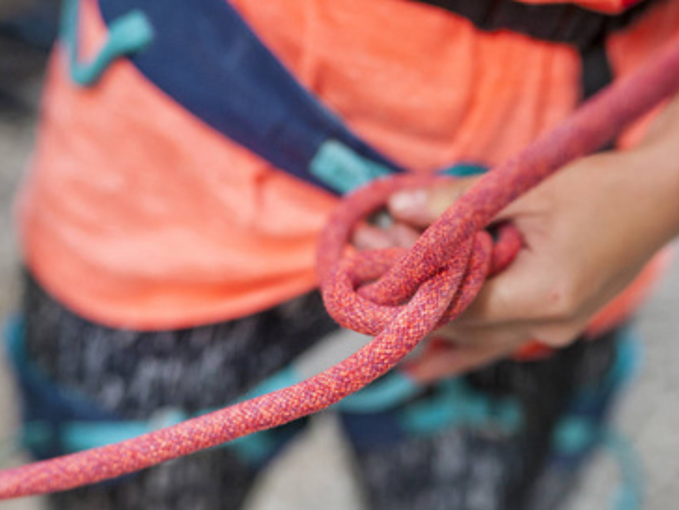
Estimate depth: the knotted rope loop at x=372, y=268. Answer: 48.6 cm.
